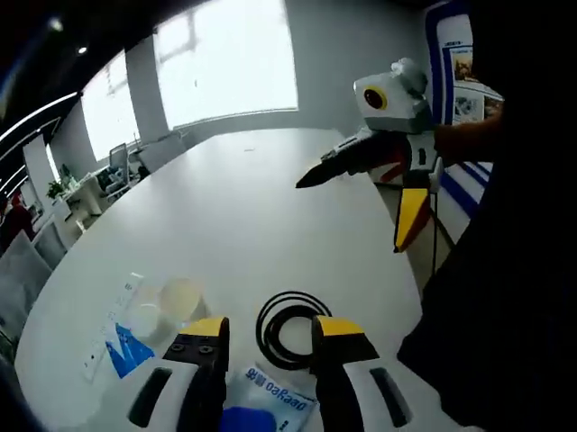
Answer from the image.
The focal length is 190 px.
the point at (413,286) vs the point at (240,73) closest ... the point at (413,286)
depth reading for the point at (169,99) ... 1836 mm
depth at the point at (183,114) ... 1981 mm
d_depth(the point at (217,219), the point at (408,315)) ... 260 mm
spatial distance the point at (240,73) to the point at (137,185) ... 1624 mm
